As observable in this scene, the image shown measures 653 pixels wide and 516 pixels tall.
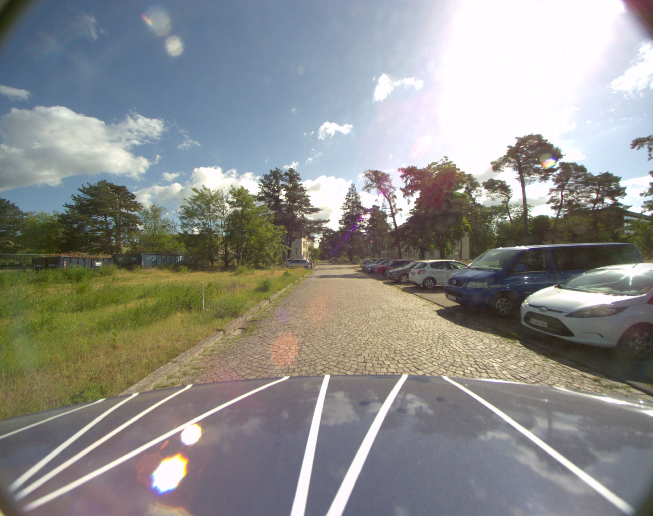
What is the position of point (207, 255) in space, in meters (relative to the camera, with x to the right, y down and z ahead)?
(-13.03, -0.52, 24.86)

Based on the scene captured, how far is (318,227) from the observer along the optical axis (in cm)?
4730

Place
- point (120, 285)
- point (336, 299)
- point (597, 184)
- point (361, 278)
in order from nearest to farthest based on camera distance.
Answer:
1. point (336, 299)
2. point (120, 285)
3. point (361, 278)
4. point (597, 184)

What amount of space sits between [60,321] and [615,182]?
235ft

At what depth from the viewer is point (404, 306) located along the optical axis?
8.27 meters

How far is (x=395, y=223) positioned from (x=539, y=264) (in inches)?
1679

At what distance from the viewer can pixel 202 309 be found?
257 inches

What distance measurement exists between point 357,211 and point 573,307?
223 feet

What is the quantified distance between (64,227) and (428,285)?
252 ft

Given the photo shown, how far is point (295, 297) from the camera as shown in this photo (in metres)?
10.1

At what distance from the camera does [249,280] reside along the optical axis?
15721mm

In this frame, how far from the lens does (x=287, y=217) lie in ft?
174

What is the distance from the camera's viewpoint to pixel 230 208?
28.1m

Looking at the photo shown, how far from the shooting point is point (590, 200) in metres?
44.3

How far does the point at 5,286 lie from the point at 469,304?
18665mm

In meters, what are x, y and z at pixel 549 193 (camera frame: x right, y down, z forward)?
(49.55, -15.04, 51.34)

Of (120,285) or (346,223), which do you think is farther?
(346,223)

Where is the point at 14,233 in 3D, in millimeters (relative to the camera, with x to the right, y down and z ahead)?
(-71960, -6091, 52710)

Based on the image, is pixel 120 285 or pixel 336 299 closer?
pixel 336 299

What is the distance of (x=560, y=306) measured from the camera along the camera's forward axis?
14.6 feet

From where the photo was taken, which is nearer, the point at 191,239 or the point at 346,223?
the point at 191,239

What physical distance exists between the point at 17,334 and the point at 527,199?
138ft

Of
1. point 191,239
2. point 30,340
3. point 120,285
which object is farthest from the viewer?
point 191,239
